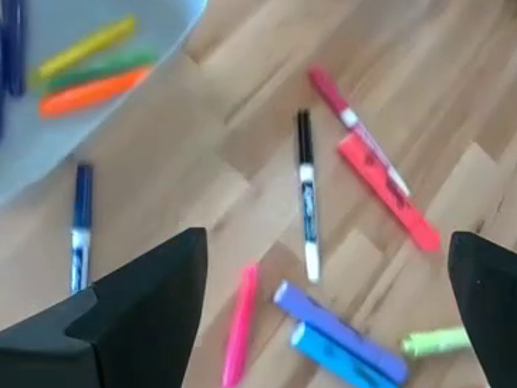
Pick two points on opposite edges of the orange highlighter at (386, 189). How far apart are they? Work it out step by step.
Real size ~ 12.1 cm
Edge pixels: (344, 138), (437, 249)
Size in pixels = sqrt((437 - 344)**2 + (249 - 138)**2) = 145 px
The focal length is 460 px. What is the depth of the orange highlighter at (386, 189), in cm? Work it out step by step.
Depth = focal length * real size / size in pixels = 460 * 12.1 / 145 = 38.4 cm
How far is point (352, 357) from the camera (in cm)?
34.3
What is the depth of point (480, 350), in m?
0.093
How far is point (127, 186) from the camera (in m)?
0.330
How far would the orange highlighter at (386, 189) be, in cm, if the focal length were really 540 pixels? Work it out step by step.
Depth = focal length * real size / size in pixels = 540 * 12.1 / 145 = 45.1 cm
